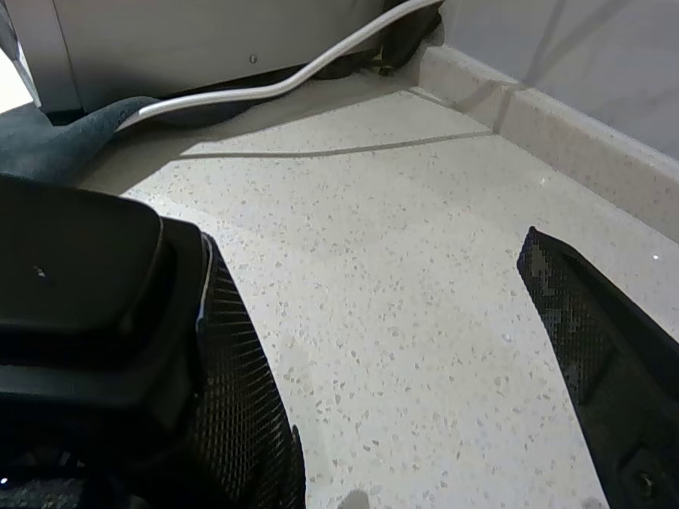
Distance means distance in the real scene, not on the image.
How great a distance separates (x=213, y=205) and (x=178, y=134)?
0.355 ft

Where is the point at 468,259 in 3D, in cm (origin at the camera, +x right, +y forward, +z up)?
(8.8, 34.3, -0.3)

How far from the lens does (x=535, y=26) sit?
442 millimetres

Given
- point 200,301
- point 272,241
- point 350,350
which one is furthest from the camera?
point 272,241

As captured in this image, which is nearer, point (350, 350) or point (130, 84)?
point (350, 350)

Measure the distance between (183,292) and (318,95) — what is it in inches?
18.62

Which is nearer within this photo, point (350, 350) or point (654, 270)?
point (350, 350)

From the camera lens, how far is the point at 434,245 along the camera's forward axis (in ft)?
1.150

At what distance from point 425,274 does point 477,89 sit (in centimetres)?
25.8

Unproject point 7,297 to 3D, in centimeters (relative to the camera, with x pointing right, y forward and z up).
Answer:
(-3.8, 5.3, -0.5)

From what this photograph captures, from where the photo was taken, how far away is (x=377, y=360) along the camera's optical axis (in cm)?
27.1

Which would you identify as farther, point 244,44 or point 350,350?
point 244,44

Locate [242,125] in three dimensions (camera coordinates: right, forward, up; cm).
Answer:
(-8.9, 44.6, 11.7)

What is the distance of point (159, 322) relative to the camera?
0.061 metres

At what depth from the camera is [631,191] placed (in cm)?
39.9

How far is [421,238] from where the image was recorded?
0.355m

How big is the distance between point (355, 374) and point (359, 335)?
2.7 centimetres

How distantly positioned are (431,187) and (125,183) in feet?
0.788

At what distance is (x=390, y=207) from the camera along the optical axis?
14.90 inches

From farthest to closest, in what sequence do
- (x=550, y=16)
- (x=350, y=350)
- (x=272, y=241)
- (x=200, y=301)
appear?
1. (x=550, y=16)
2. (x=272, y=241)
3. (x=350, y=350)
4. (x=200, y=301)

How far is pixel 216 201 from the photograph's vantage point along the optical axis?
1.185 ft

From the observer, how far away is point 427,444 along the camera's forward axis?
0.236m

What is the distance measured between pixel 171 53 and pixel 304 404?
1.018 ft
